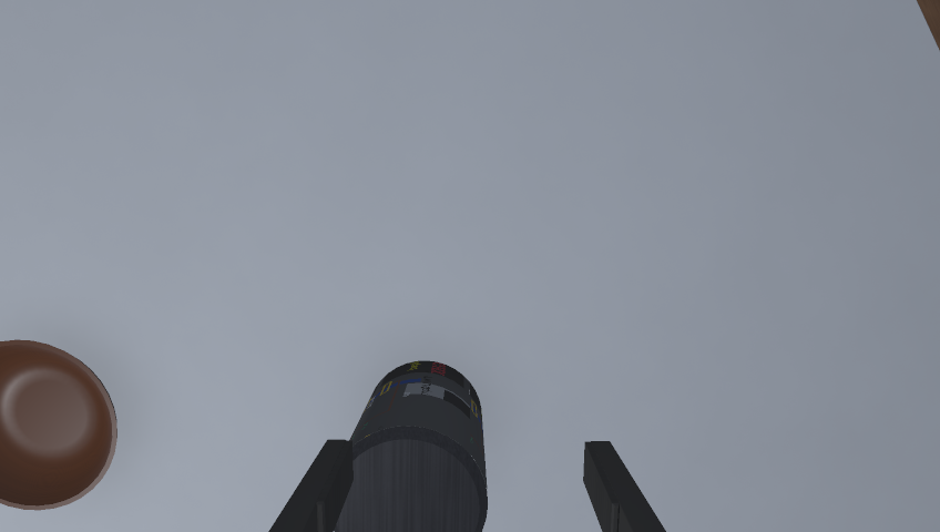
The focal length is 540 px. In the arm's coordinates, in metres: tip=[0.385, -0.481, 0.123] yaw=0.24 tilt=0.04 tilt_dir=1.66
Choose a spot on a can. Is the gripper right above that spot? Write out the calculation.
Can: pixel (418, 456)
Spot straight below the gripper: (467, 309)
Offset right in the image: about -0.022 m
Offset up in the image: about -0.045 m
Image right, in the arm's axes = (cos(yaw), sin(yaw)) = (cos(0.24), sin(0.24)) = (0.971, 0.238)
Image up, in the arm's axes = (-sin(yaw), cos(yaw)) = (-0.238, 0.971)
Move = offset right * image right + offset up * image up = -0.022 * (0.971, 0.238) + (-0.045) * (-0.238, 0.971) = (-0.011, -0.049) m
Goal = tip + move = (0.385, -0.481) + (-0.011, -0.049) = (0.374, -0.530) m
Distance to move = sqrt((-0.011)^2 + (-0.049)^2) = 0.050 m
Lined up (within 0.02 m)? 0.050 >= 0.02, so no
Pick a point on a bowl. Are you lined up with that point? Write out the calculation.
Bowl: pixel (51, 427)
Spot straight below the gripper: (467, 309)
Offset right in the image: about -0.270 m
Offset up in the image: about -0.078 m
Image right, in the arm's axes = (cos(yaw), sin(yaw)) = (cos(0.24), sin(0.24)) = (0.971, 0.238)
Image up, in the arm's axes = (-sin(yaw), cos(yaw)) = (-0.238, 0.971)
Move = offset right * image right + offset up * image up = -0.270 * (0.971, 0.238) + (-0.078) * (-0.238, 0.971) = (-0.244, -0.140) m
Goal = tip + move = (0.385, -0.481) + (-0.244, -0.140) = (0.141, -0.621) m
Distance to move = sqrt((-0.244)^2 + (-0.140)^2) = 0.281 m
Lined up (within 0.02 m)? 0.281 >= 0.02, so no
